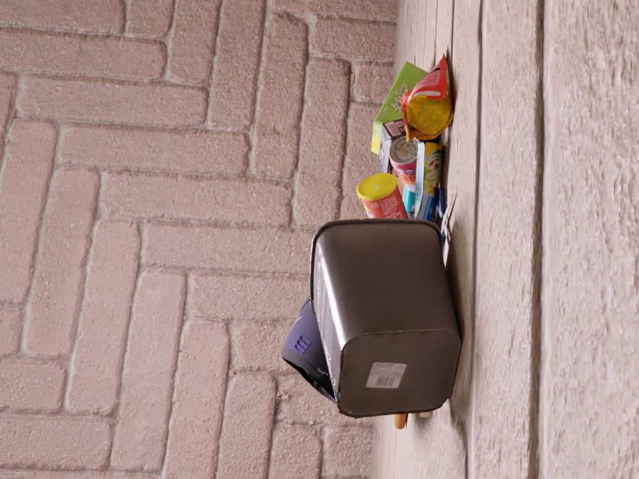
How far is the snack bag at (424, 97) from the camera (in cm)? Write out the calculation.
Endpoints: (444, 55), (408, 141)
Actual size ≈ 16.1 cm
Size in pixels = sqrt((444 - 408)^2 + (141 - 55)^2) = 93 px
Focal length ≈ 610 px
Depth = focal length * actual size / size in pixels = 610 * 16.1 / 93 = 105.6 cm
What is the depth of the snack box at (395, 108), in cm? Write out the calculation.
Endpoints: (418, 66), (370, 150)
Actual size ≈ 21.7 cm
Size in pixels = sqrt((418 - 370)^2 + (150 - 66)^2) = 97 px
Depth = focal length * actual size / size in pixels = 610 * 21.7 / 97 = 136.5 cm
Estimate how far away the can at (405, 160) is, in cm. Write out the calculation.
Endpoints: (414, 138), (411, 191)
Actual size ≈ 9.5 cm
Size in pixels = sqrt((414 - 411)^2 + (191 - 138)^2) = 53 px
Depth = focal length * actual size / size in pixels = 610 * 9.5 / 53 = 109.3 cm
